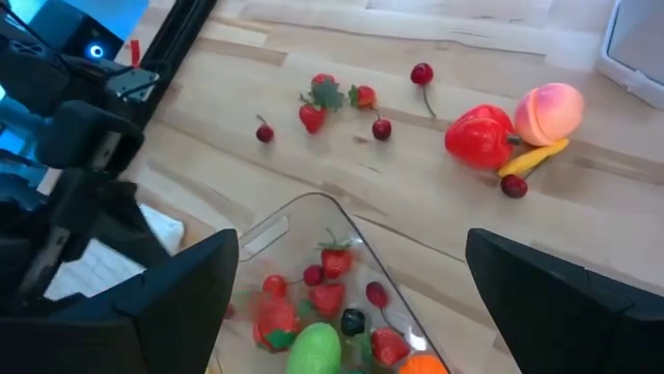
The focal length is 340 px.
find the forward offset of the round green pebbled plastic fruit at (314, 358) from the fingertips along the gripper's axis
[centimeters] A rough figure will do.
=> 13 cm
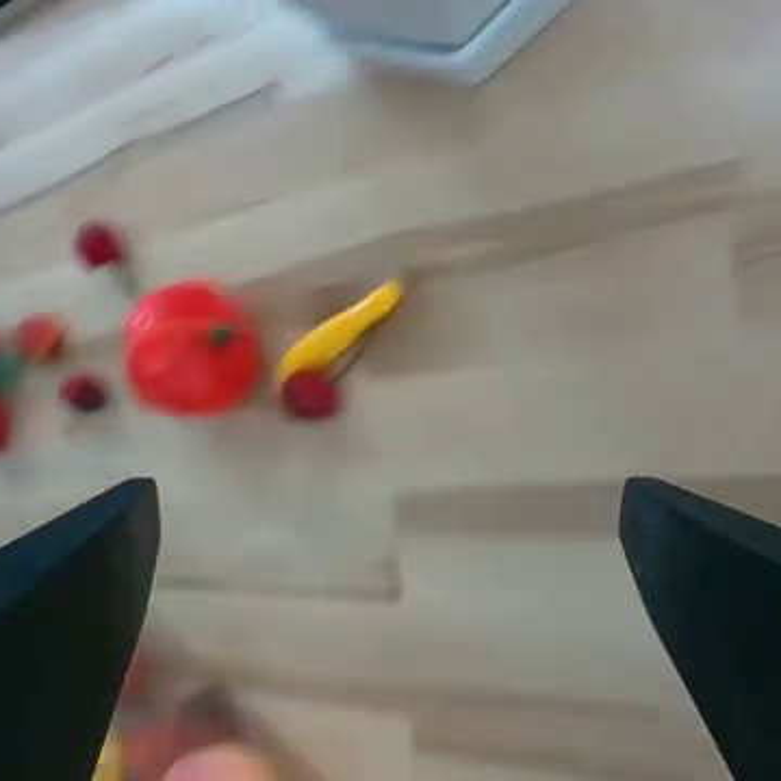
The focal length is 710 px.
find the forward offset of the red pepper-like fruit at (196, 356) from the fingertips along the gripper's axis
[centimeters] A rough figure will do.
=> 18 cm
